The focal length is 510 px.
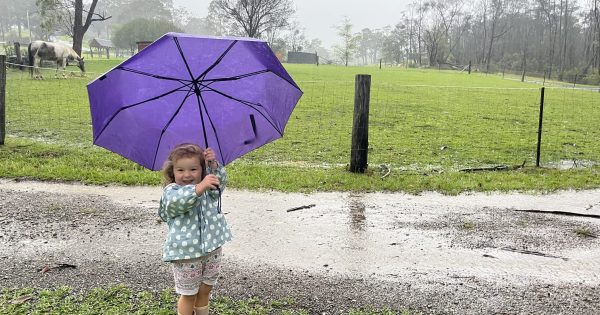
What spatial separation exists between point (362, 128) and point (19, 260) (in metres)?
4.76

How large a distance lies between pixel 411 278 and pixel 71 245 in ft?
9.76

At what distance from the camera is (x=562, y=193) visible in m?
6.95

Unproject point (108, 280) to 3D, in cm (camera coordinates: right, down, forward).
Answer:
(-143, 92, 382)

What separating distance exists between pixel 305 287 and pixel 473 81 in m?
34.7

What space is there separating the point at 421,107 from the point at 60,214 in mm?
14320

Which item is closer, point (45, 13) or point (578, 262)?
point (578, 262)

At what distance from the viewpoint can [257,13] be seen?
58562mm

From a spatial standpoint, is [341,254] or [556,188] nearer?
[341,254]

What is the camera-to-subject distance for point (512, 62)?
6819 centimetres

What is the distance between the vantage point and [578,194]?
6.92 m

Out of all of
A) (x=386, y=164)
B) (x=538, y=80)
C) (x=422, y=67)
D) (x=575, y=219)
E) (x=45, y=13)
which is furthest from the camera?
(x=422, y=67)

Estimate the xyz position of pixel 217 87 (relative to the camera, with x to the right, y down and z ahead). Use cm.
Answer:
(-49, -42, 305)

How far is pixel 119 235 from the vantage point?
192 inches

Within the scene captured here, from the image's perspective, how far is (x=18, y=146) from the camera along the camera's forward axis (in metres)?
8.85

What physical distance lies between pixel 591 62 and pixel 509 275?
64.4 meters

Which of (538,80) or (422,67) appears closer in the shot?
(538,80)

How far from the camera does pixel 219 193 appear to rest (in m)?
2.95

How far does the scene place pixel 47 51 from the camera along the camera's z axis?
26250mm

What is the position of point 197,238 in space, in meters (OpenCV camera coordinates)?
(-0.57, 0.45, 2.86)

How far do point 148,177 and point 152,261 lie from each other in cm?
307

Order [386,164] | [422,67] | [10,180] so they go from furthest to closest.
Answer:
[422,67] → [386,164] → [10,180]

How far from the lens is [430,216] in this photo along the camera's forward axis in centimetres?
575
